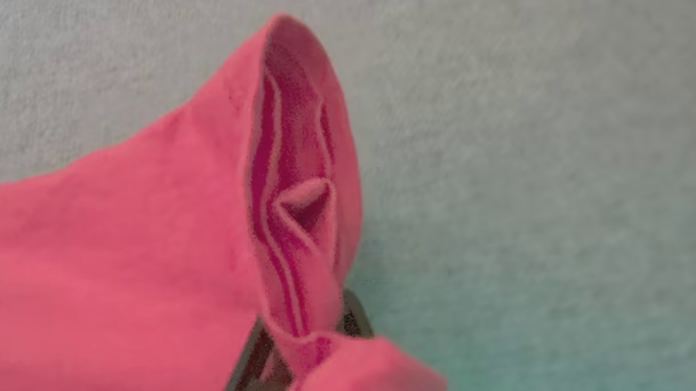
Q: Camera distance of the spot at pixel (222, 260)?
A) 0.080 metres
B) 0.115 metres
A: B
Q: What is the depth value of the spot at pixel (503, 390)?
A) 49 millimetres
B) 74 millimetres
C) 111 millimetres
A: C
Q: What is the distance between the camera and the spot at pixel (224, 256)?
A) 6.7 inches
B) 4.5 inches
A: B
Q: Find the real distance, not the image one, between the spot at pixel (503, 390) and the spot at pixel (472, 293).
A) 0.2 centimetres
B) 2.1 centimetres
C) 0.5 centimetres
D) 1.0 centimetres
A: B
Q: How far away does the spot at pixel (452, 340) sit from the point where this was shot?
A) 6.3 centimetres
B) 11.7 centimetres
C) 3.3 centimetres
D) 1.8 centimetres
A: B
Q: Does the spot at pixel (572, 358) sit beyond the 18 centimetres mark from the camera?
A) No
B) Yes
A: A
